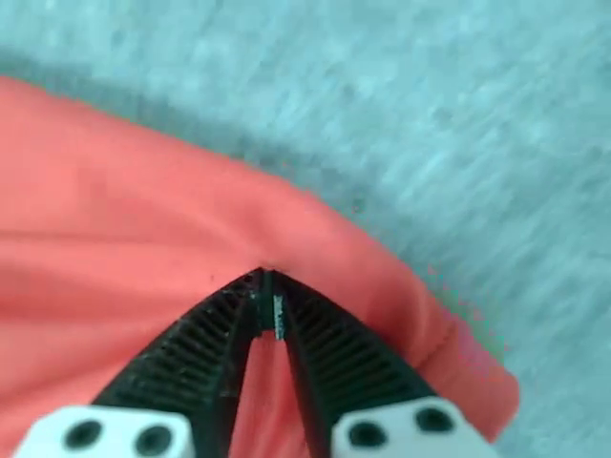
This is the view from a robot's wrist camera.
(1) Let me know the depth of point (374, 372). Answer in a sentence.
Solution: The camera is 89 millimeters from point (374, 372).
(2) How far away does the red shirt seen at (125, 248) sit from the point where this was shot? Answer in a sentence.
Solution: Its depth is about 117 millimeters.
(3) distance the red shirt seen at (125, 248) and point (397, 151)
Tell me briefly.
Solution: Approximately 76 millimeters.
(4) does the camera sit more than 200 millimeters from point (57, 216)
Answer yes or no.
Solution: No.
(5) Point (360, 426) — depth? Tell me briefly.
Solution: About 76 millimeters.
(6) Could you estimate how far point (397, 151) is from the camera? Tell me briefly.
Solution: 105 millimeters from the camera.
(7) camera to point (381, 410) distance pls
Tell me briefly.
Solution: 78 millimeters or so.
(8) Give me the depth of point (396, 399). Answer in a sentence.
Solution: I'd say 83 millimeters.
